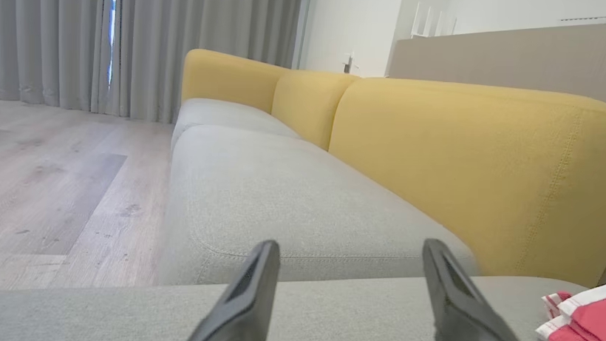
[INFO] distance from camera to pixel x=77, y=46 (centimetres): 313.2
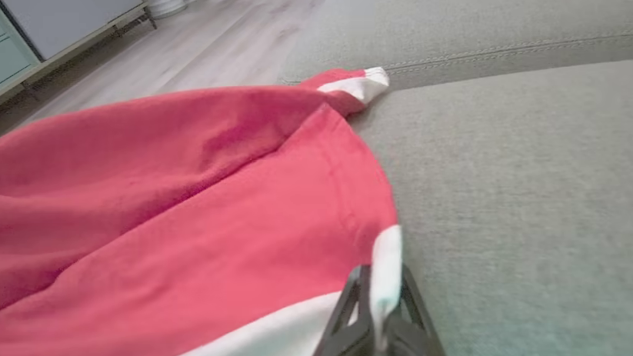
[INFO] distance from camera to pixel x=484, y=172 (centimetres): 16.7
